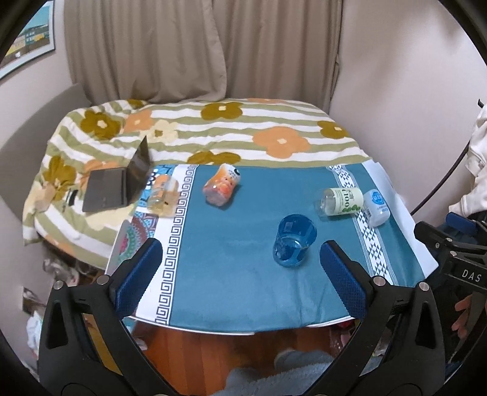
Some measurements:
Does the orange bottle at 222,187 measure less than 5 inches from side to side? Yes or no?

Yes.

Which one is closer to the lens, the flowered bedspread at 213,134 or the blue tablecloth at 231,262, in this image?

The blue tablecloth.

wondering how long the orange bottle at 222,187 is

Approximately 3.9 inches.

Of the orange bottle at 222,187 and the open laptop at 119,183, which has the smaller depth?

The orange bottle.

